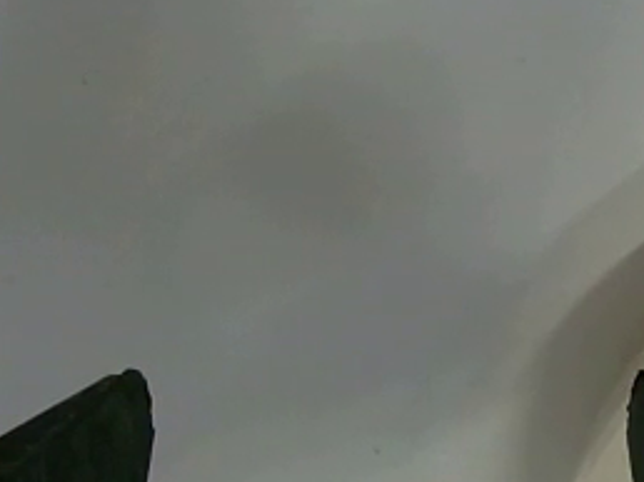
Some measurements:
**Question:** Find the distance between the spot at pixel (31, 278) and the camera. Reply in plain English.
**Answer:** The spot at pixel (31, 278) sits about 0.203 m away.

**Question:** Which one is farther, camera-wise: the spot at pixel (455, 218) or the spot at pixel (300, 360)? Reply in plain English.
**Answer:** Farther: the spot at pixel (300, 360)

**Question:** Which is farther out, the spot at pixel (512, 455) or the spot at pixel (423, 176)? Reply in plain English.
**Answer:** Looks like the spot at pixel (512, 455).

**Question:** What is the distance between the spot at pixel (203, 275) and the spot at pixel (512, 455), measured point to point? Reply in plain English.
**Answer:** approx 0.088 m

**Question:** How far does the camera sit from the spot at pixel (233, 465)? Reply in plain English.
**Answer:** I'd say 0.240 m.

